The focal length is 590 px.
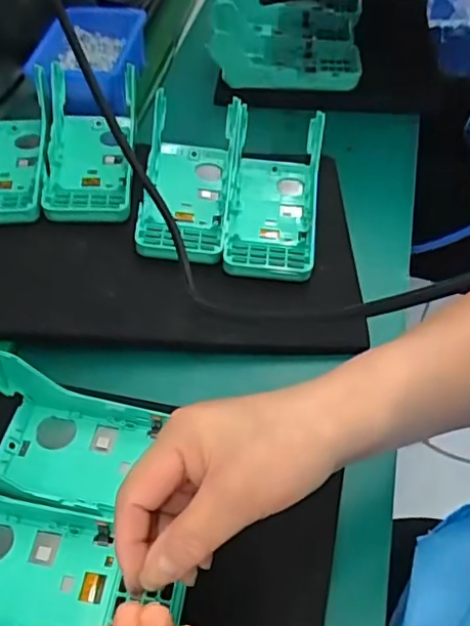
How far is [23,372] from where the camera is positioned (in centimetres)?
38.3

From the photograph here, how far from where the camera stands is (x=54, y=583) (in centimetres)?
32.7

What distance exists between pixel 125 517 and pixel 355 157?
1.617 feet

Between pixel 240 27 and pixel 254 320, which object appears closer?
pixel 254 320

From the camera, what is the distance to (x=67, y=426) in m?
0.397

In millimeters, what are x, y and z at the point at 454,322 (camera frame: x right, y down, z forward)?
(114, 6, 316)

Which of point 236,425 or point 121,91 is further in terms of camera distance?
point 121,91

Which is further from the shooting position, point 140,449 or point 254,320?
point 254,320

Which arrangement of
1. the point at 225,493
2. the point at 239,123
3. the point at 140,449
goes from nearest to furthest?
the point at 225,493 < the point at 140,449 < the point at 239,123

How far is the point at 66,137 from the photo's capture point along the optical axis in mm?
595

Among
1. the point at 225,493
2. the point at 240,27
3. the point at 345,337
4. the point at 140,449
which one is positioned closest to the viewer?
the point at 225,493

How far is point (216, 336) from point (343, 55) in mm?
436

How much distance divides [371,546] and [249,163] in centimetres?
36.5

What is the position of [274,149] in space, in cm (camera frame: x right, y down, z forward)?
(3.9, -16.2, 62.2)

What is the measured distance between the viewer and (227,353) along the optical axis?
1.510 ft

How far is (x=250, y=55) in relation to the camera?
0.719m

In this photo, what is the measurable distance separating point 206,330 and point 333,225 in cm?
16.2

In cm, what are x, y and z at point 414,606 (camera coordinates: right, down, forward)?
(10.1, 16.5, 32.2)

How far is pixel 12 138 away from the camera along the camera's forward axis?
0.594m

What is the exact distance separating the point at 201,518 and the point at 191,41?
622mm

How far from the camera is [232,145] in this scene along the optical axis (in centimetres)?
58.5

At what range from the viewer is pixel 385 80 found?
87.1 centimetres

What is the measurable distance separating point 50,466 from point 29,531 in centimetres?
4.5
